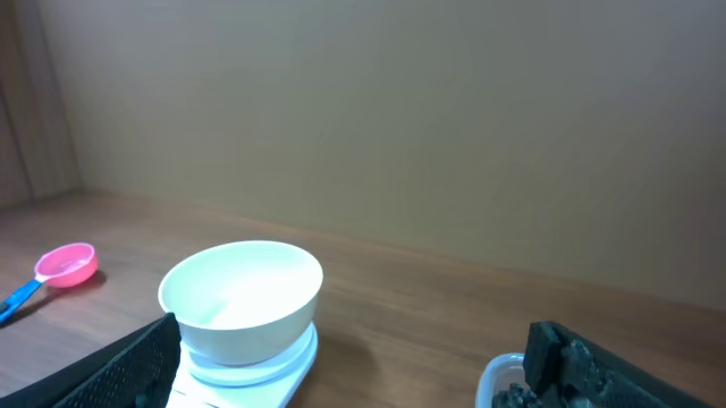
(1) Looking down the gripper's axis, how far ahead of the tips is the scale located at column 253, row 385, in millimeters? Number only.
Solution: 179
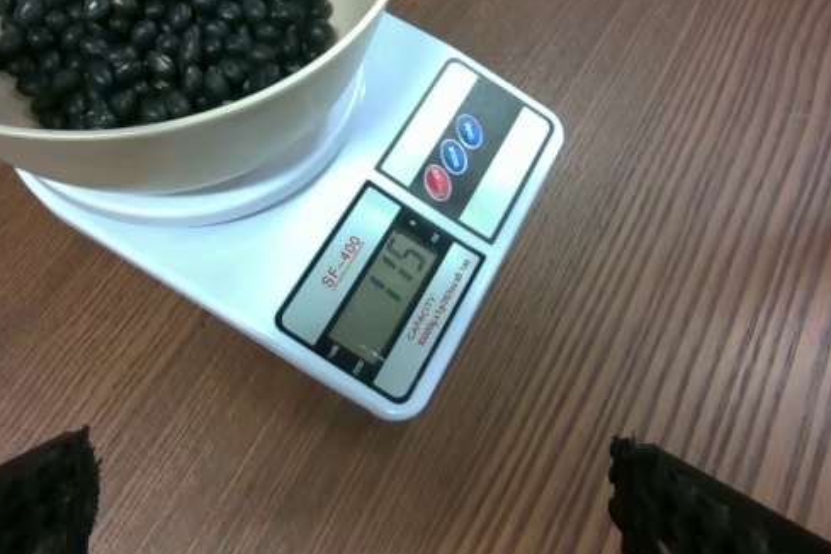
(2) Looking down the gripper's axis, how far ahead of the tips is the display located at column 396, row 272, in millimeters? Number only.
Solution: 118
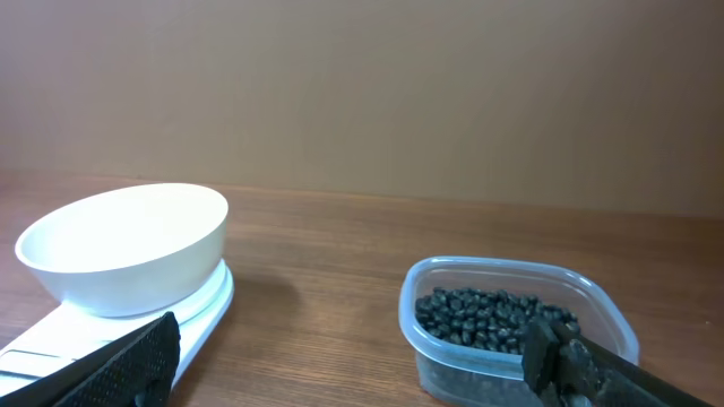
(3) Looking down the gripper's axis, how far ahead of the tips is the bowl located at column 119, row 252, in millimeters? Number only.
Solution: 259
